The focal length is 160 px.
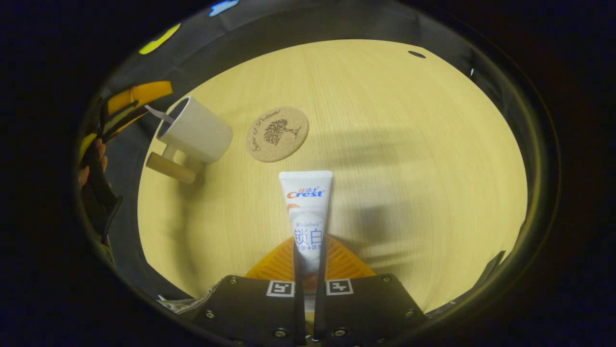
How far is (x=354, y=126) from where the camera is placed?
18.6 centimetres

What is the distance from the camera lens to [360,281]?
0.211 feet

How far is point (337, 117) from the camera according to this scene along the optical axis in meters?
0.196

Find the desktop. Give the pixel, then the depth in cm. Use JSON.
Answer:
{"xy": [409, 144], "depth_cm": 15.9}

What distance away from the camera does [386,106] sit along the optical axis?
182mm

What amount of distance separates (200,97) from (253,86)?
0.266m

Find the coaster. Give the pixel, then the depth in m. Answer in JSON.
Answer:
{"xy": [277, 133], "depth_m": 0.206}

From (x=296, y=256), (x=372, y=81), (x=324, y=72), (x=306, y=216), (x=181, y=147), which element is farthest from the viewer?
(x=324, y=72)

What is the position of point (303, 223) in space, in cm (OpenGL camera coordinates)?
(-0.5, -4.8, -13.4)

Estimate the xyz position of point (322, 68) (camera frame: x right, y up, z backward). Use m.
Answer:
(0.028, 0.256, -0.245)

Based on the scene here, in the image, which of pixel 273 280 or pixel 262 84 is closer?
pixel 273 280

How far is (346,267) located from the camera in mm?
89

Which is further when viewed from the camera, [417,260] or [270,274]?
[417,260]

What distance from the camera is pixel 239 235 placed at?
17.8 centimetres

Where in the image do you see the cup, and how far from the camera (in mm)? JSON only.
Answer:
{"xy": [195, 127], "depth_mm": 156}

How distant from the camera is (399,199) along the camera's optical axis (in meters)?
0.147

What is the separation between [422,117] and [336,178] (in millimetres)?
167

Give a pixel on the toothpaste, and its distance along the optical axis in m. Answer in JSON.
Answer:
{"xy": [306, 212], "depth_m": 0.141}

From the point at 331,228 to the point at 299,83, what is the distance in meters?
0.281

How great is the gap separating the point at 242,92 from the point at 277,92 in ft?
0.371

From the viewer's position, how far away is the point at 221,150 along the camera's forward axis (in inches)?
8.66
